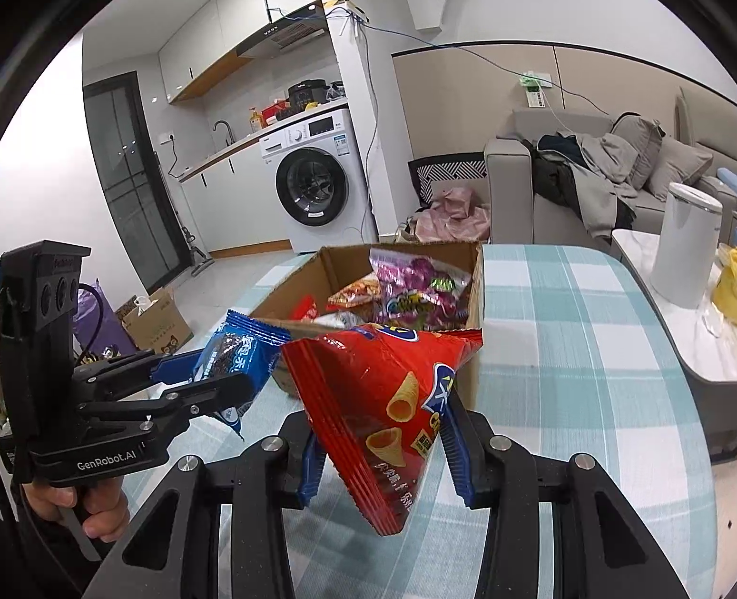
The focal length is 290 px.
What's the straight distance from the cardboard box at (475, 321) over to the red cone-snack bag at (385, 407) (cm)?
14.1 cm.

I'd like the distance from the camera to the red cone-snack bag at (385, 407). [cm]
8.2 cm.

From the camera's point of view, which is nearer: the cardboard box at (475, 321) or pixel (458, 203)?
The cardboard box at (475, 321).

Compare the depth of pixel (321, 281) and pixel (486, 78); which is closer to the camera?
Pixel (321, 281).

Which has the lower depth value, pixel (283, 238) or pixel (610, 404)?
Pixel (610, 404).

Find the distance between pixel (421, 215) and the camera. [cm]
201.6 cm.

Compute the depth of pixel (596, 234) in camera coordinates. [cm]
103.5 cm.

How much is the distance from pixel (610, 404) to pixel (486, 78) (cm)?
240.8 cm.

